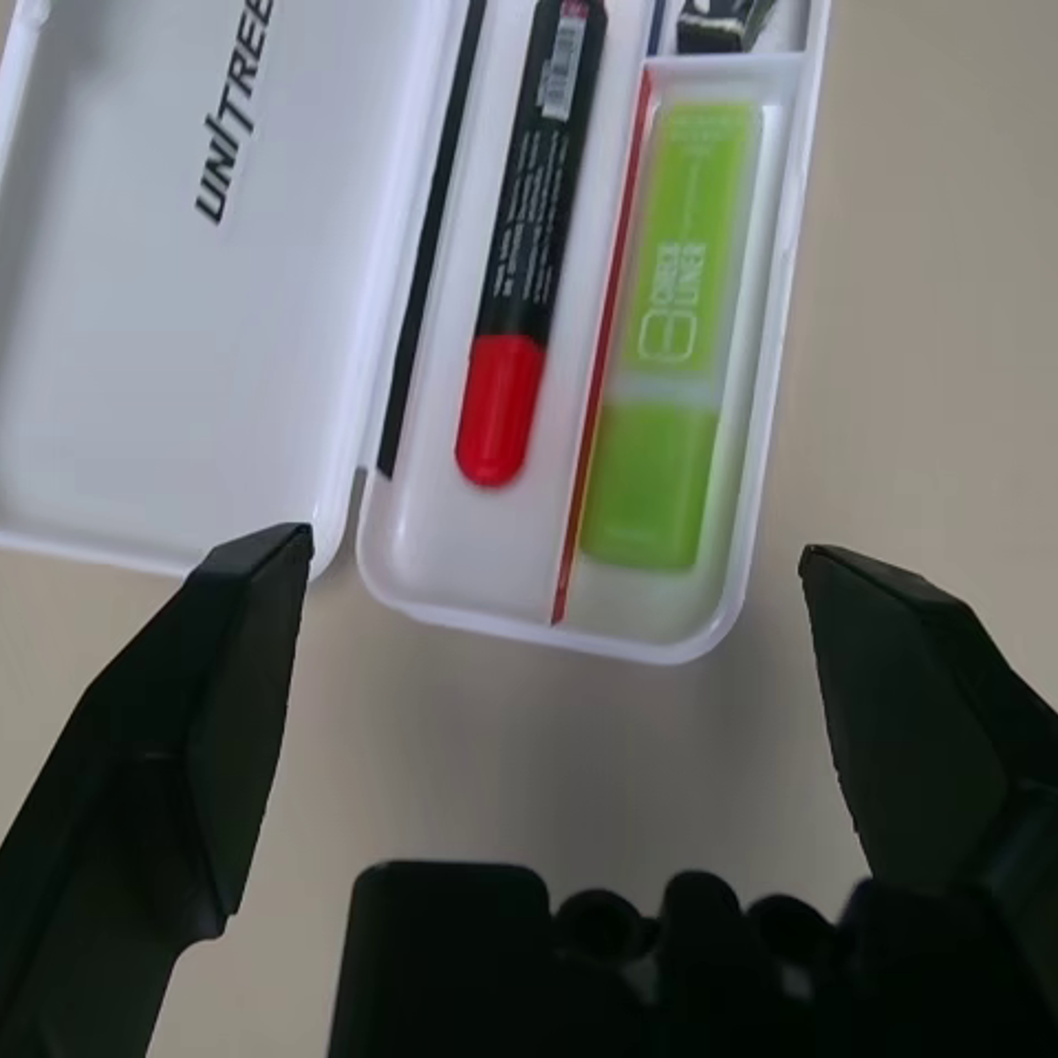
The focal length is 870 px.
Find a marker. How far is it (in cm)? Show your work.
Position in the image: (505, 358)
Edge pixels: (494, 235), (563, 247)
Size in pixels = √((563 − 494)² + (247 − 235)²) = 70 px
Actual size ≈ 1.6 cm
Depth = focal length × actual size ÷ size in pixels = 870 × 1.6 ÷ 70 = 19.9 cm
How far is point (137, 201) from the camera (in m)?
0.166
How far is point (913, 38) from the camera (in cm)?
19.6
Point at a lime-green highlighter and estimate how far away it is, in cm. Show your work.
Position in the image: (653, 457)
Edge pixels: (635, 567), (709, 101)
Size in pixels = √((709 − 635)² + (567 − 101)²) = 472 px
Actual size ≈ 10.8 cm
Depth = focal length × actual size ÷ size in pixels = 870 × 10.8 ÷ 472 = 19.9 cm
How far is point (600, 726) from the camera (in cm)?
19.0
